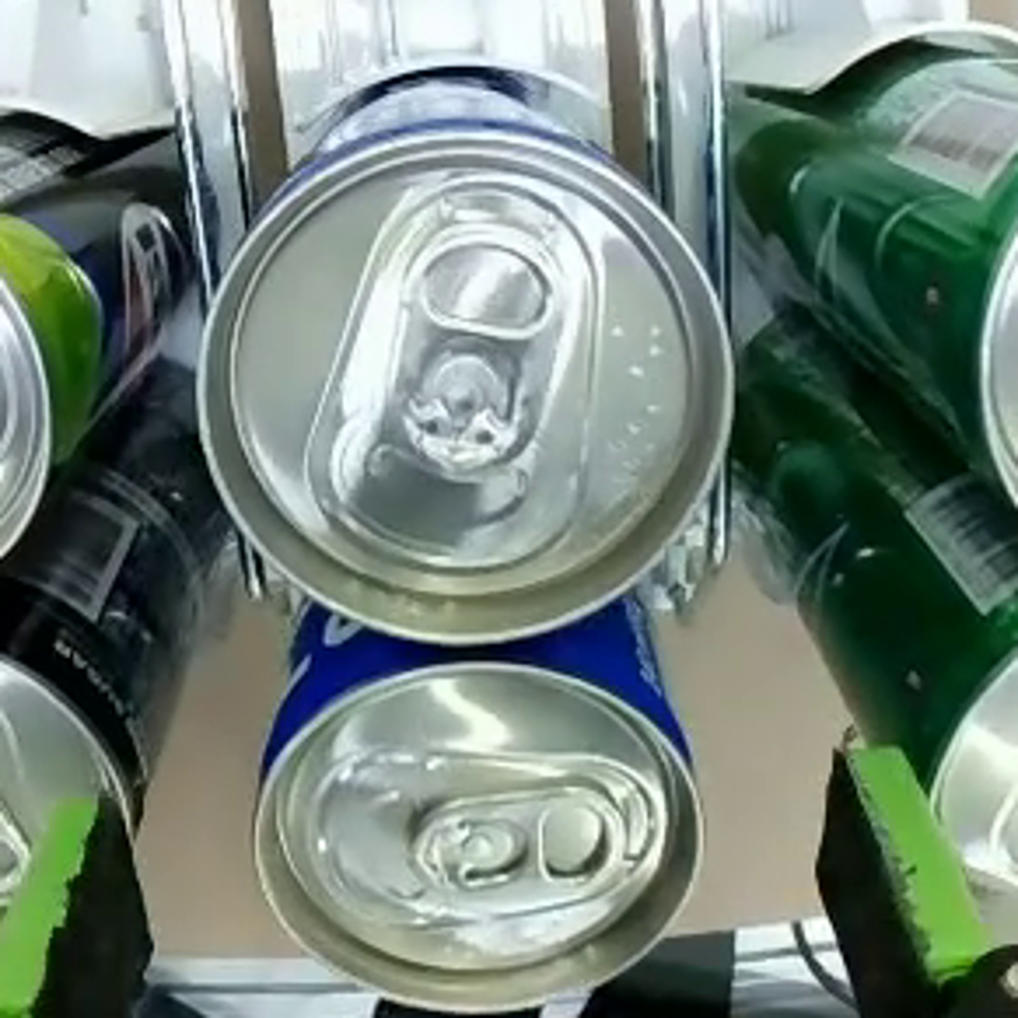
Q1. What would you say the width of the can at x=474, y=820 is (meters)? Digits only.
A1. 0.050

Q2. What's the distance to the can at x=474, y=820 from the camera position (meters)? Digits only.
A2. 0.137

